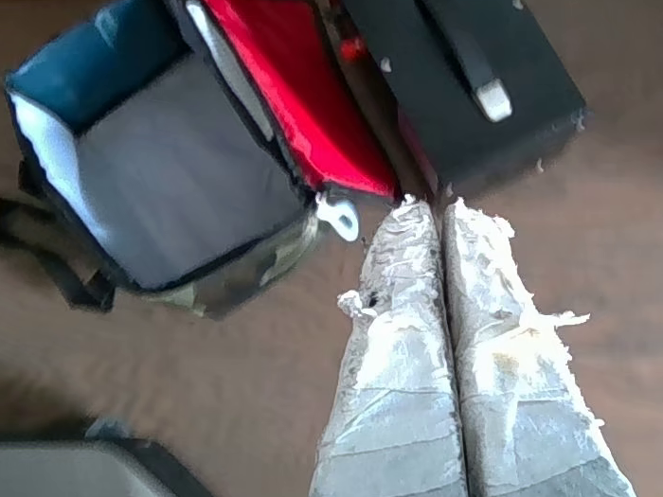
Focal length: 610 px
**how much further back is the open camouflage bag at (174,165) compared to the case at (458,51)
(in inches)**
7.1 inches

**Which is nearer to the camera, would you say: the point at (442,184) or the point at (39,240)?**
the point at (442,184)

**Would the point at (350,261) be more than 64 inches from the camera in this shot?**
no

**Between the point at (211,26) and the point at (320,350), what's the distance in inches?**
14.4 inches

